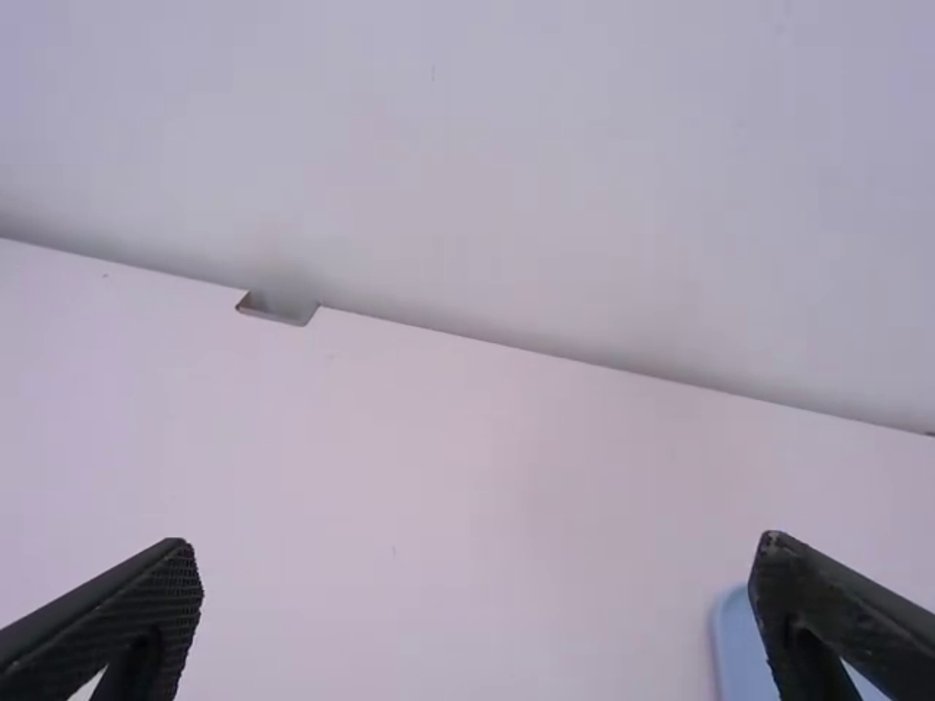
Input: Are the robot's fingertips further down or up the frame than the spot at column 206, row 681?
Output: In the frame, the robot's fingertips appear further up.
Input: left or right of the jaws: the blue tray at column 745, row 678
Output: Right, judging by the image.
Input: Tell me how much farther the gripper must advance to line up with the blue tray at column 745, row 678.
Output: The blue tray at column 745, row 678: 126 mm.
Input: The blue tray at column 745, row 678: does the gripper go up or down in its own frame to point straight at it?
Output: You'd move down.
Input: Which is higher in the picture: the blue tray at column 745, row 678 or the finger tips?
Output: In the picture, the finger tips appear higher than the blue tray at column 745, row 678.
